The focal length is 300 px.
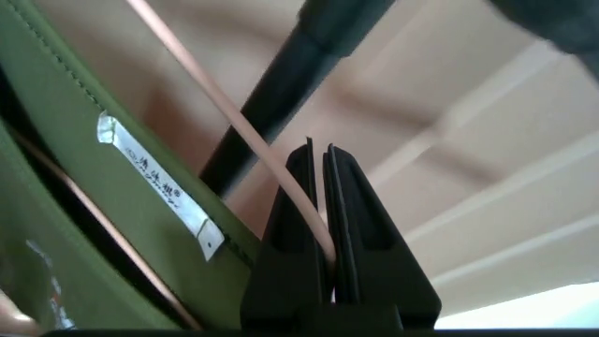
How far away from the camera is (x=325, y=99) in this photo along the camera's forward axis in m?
0.383

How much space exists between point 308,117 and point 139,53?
0.702 ft

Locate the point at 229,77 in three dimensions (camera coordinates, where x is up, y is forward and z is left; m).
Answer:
(0.112, 0.368, 0.083)

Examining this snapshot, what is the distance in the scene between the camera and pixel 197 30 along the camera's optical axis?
1.110 ft

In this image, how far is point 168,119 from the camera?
0.426 meters

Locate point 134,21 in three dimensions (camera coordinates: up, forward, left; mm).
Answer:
(159, 326, 176)

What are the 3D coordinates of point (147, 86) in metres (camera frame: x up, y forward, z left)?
(0.107, 0.388, 0.192)

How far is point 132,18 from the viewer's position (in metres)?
0.322

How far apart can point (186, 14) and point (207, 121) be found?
0.139 metres

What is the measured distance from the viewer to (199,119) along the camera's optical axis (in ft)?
1.380

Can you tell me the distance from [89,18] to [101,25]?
0.012 metres

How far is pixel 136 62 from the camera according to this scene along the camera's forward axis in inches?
14.25

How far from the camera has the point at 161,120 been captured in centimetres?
42.8

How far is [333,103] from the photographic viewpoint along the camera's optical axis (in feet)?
1.273

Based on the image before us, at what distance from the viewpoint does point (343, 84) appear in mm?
367

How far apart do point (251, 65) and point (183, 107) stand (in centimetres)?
11.8
